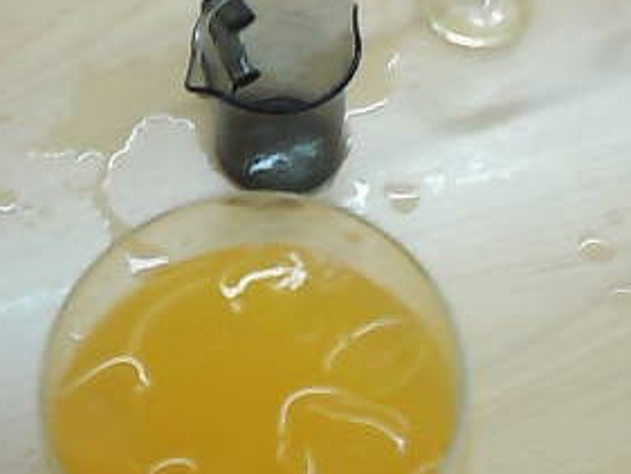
Depth to the surface at (227, 198), please. Answer in meters. Just the number.
0.389
What's the camera depth reading for the surface at (59, 293) (meters)? Just the number.
0.378
The surface at (403, 131) from the surface at (59, 293), distance (meters)? Just the number.
0.150
Using depth, how far is the surface at (227, 198) from the surface at (454, 293) (meters)? Just the number.
0.093
Tell me which of the surface at (454, 293) and the surface at (1, 3) is more distant from the lens.
surface at (1, 3)
please estimate depth for the surface at (371, 21)
Answer in meters. Just the number.
0.444
What depth does the camera see the surface at (52, 223) at (meters)? Just the number.
0.392
